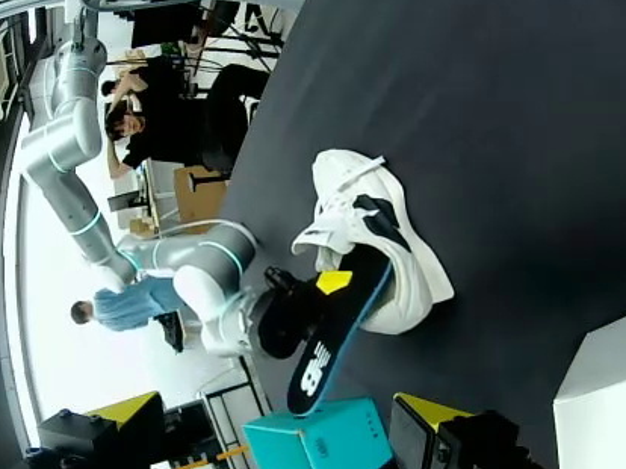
Relative to the camera, the spot at pixel (372, 180) sits at a depth of 0.418 m.
When the spot at pixel (369, 456) and the spot at pixel (40, 389) are compared by camera distance, the farther is the spot at pixel (40, 389).
The estimated depth of the spot at pixel (387, 185) from the camera is 0.420 m.
The estimated depth of the spot at pixel (132, 229) from the camera is 2.991 m.
